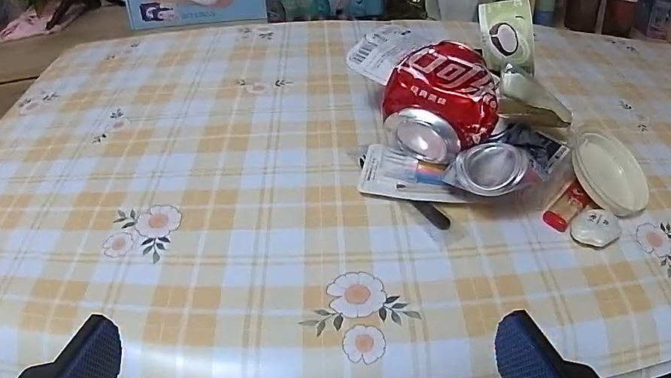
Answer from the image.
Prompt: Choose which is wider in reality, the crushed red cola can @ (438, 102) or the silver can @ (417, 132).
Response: crushed red cola can

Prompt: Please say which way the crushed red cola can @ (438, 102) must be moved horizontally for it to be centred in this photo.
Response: left

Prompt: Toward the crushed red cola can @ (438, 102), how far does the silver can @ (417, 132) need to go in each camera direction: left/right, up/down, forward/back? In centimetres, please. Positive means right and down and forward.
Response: 2.2, -2.7, 1.1

